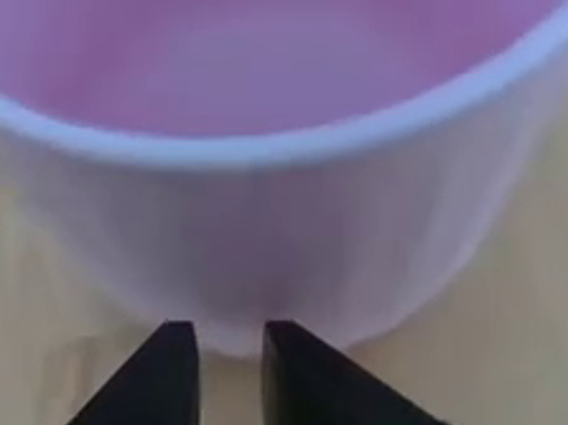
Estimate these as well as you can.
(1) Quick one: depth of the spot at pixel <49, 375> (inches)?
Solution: 6.0 in
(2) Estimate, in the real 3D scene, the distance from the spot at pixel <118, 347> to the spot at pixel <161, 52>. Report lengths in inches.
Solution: 2.2 in
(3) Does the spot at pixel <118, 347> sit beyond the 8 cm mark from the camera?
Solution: yep
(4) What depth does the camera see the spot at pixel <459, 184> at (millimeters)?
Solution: 91 mm
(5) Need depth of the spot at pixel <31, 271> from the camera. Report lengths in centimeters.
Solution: 16.2 cm
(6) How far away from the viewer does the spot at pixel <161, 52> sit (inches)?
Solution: 6.1 in
